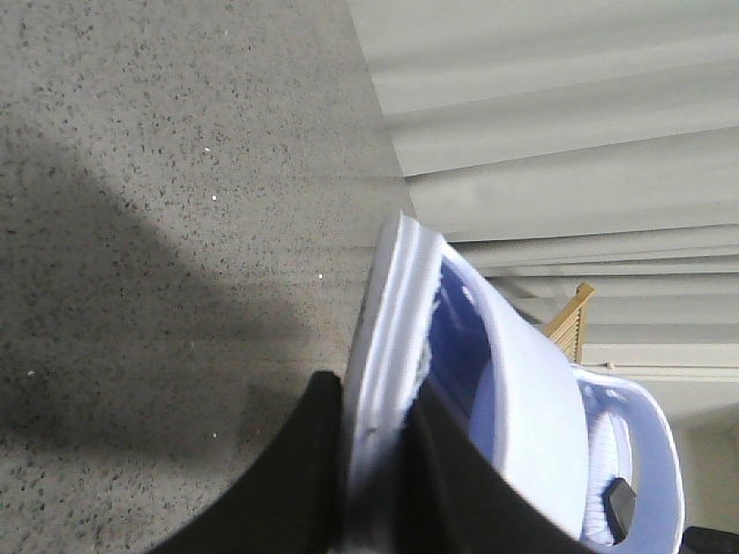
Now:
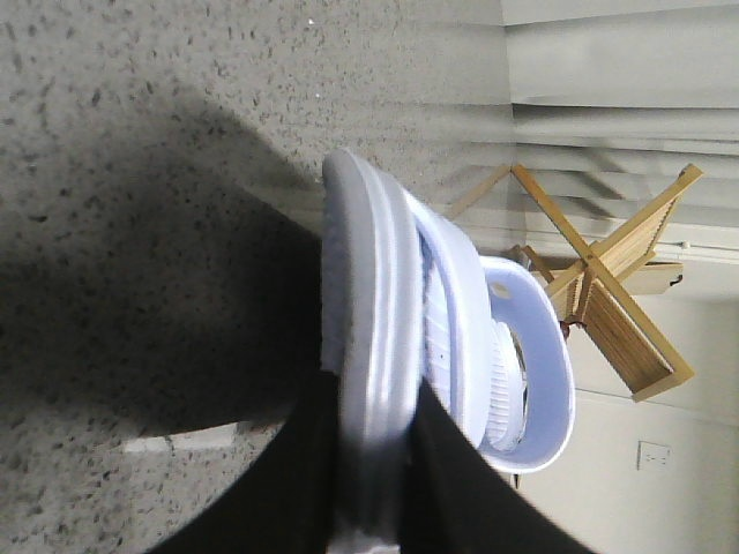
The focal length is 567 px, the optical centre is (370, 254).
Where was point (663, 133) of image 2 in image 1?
[557, 259]
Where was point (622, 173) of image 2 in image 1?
[535, 298]
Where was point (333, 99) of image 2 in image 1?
[228, 202]
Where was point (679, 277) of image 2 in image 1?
hidden
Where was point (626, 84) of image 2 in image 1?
[515, 219]
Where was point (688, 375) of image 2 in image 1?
hidden
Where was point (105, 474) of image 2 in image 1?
[33, 420]
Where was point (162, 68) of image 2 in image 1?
[93, 163]
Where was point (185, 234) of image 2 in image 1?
[103, 269]
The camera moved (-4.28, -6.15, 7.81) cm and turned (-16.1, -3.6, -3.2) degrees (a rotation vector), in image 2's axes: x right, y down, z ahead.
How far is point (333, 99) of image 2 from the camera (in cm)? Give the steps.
Same point in image 1: (228, 202)
Lens distortion: small
With the camera's turn undone = (228, 202) rotated by (16.1, 3.6, 3.2) degrees = (265, 27)
Disparity in y = 27 − 99 = -72 px
Pixels from centre = 27 − 254 = -227 px
Depth = (focal length × move down − pixels from centre × move ahead) ÷ disparity = (567 × (-6.15) − (-227) × 7.81) ÷ (-72) = (-3487.05 − (-1772.87)) ÷ (-72) = -1714.18 ÷ (-72) = 23.8 cm
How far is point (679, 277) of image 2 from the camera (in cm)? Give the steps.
Same point in image 1: hidden, so can't triangulate
Depth ≈ 144.9 cm
